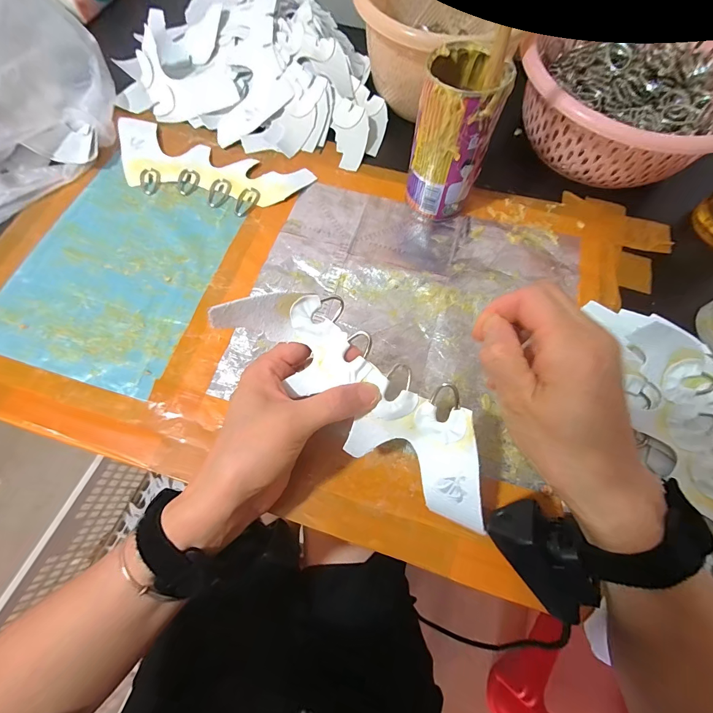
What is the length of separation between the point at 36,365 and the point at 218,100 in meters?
0.332

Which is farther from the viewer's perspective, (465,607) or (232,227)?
(465,607)

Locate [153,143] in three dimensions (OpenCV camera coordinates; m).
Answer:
(-0.225, -0.236, 0.387)

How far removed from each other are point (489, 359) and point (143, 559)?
22.9 centimetres

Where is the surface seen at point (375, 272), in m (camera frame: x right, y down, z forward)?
(0.018, -0.079, 0.328)

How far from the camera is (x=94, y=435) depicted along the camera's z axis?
0.276 meters

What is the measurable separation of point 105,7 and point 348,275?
1.810 feet

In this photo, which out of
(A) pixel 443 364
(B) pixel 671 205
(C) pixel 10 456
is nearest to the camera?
(A) pixel 443 364

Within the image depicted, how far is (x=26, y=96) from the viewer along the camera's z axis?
36.3cm

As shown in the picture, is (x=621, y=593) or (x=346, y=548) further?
(x=346, y=548)

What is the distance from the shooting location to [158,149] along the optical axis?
38.5 centimetres

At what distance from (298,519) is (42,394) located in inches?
9.10

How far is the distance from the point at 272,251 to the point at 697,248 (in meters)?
0.443

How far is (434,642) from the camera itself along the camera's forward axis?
34.47 inches

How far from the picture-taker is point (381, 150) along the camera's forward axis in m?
0.393

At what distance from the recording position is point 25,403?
27.9 cm

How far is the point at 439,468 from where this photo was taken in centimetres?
23.3

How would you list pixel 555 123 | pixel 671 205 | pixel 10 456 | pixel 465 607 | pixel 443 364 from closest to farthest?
pixel 443 364
pixel 555 123
pixel 671 205
pixel 465 607
pixel 10 456

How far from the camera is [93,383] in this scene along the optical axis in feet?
0.948

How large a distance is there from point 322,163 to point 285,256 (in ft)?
0.436

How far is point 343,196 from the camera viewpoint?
0.367 metres

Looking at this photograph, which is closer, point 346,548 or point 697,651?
point 697,651

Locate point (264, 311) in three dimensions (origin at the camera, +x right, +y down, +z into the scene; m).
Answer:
(-0.058, -0.028, 0.218)
